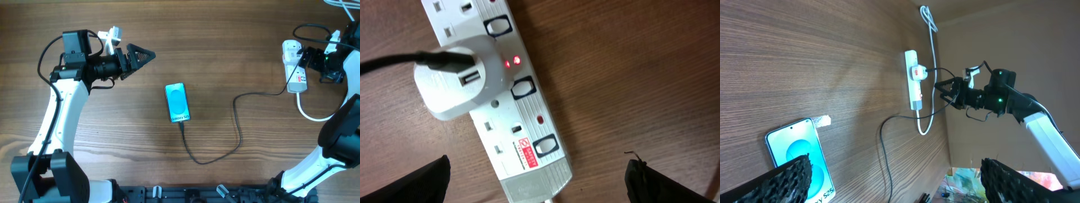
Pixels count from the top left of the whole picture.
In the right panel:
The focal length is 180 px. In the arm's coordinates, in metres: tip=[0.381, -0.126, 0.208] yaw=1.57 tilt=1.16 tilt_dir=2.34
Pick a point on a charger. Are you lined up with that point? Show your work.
Charger: pixel (886, 152)
Going straight down, the gripper lands at: (733, 153)
Error right in the image ≈ 0.317 m
Error up in the image ≈ -0.006 m
Image right, in the arm's axes = (cos(yaw), sin(yaw)) = (cos(1.57), sin(1.57)) = (0.001, 1.000)
Image up, in the arm's axes = (-sin(yaw), cos(yaw)) = (-1.000, 0.001)
Move = error right × image right + error up × image up = 0.317 × (0.001, 1.000) + (-0.006) × (-1.000, 0.001) = (0.006, 0.317) m
New position = tip + move = (0.381, -0.126) + (0.006, 0.317) = (0.387, 0.191) m
Length of the move = √(0.006² + 0.317²) = 0.317 m
Lined up (within 0.02 m)? 0.317 ≥ 0.02, so no
